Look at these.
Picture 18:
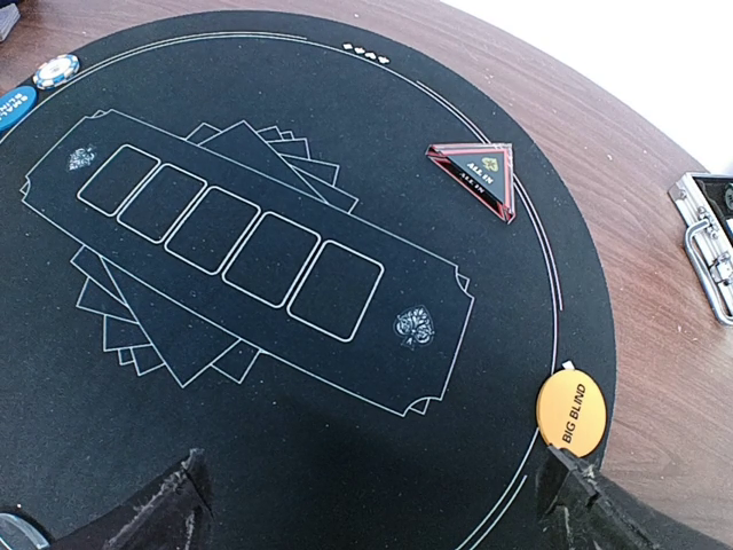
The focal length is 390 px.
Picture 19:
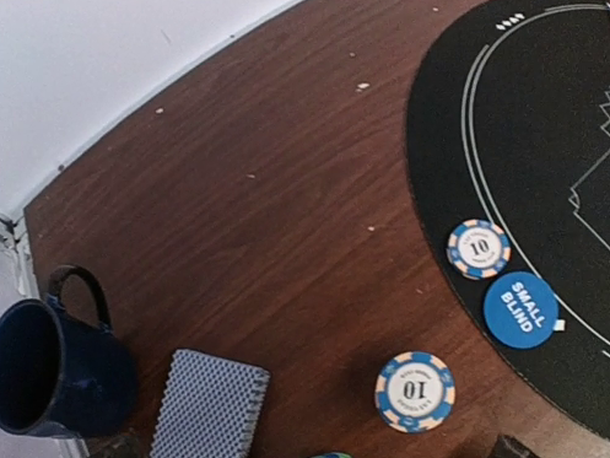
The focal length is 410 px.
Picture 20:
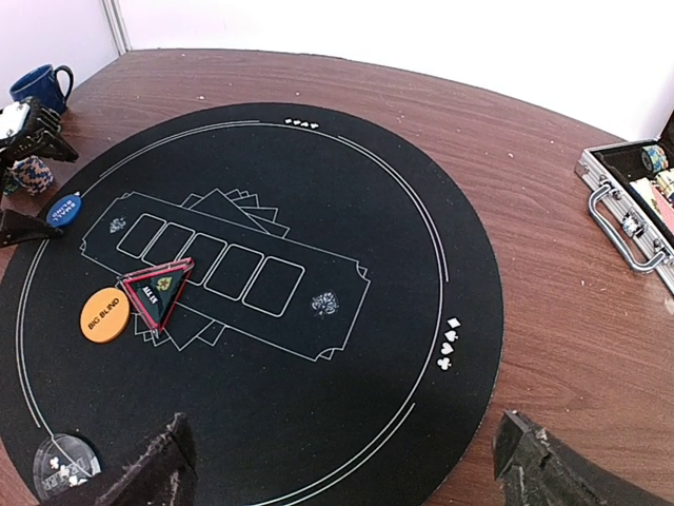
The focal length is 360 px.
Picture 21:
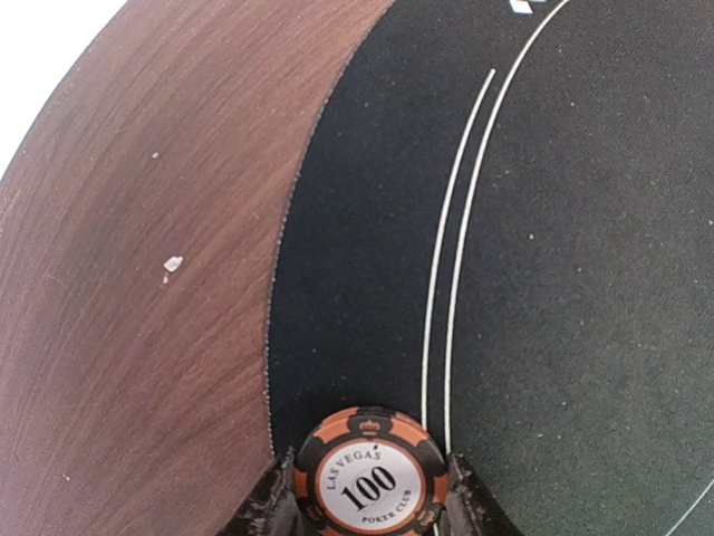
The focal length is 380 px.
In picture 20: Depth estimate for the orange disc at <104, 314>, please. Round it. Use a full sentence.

The orange disc at <104, 314> has a depth from the camera of 24cm.

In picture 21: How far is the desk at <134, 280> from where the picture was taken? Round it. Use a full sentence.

The distance from the camera to the desk at <134, 280> is 12cm.

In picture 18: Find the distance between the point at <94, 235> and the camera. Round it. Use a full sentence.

Seen from the camera, the point at <94, 235> lies at a depth of 17cm.

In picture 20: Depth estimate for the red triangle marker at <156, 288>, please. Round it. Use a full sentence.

The range from the camera to the red triangle marker at <156, 288> is 26cm.

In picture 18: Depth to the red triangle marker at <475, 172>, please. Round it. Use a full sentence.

In camera coordinates, the red triangle marker at <475, 172> has a depth of 24cm.

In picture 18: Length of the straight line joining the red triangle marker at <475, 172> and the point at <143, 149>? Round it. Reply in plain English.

Straight-line distance, the red triangle marker at <475, 172> to the point at <143, 149>: 21cm.

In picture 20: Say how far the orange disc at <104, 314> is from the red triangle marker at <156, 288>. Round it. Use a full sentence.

The distance of the orange disc at <104, 314> from the red triangle marker at <156, 288> is about 5cm.

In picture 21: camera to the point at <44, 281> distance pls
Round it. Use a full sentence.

The z-distance from the camera to the point at <44, 281> is 14cm.

